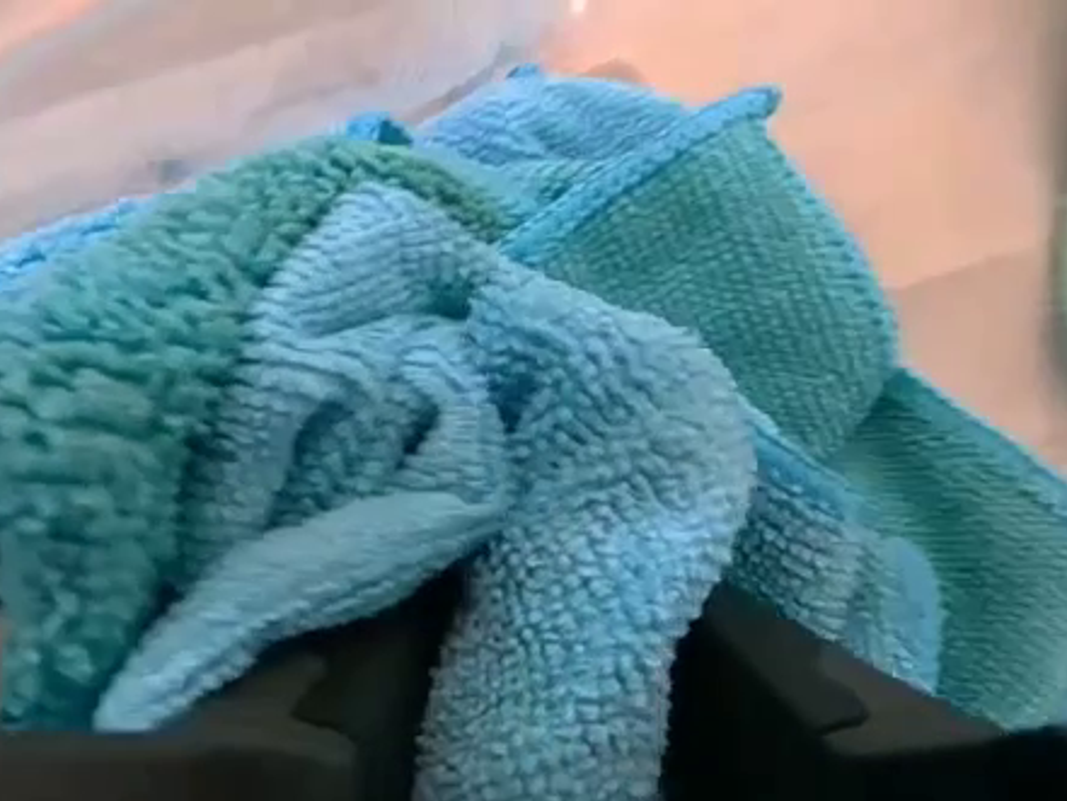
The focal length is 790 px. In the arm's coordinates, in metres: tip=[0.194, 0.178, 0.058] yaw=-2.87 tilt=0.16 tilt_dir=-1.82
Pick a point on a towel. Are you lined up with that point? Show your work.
Towel: pixel (492, 342)
Going straight down, the gripper lands at: (544, 578)
Gap right in the image ≈ -0.009 m
Gap up in the image ≈ 0.035 m
Image right, in the arm's axes = (cos(yaw), sin(yaw)) = (cos(-2.87), sin(-2.87)) = (-0.963, -0.268)
Image up, in the arm's axes = (-sin(yaw), cos(yaw)) = (0.268, -0.963)
Move = gap right × image right + gap up × image up = -0.009 × (-0.963, -0.268) + 0.035 × (0.268, -0.963) = (0.018, -0.031) m
Target = tip + move = (0.194, 0.178) + (0.018, -0.031) = (0.212, 0.147) m
Distance to move = √(0.018² + (-0.031)²) = 0.036 m
Lined up (within 0.02 m)? 0.036 ≥ 0.02, so no
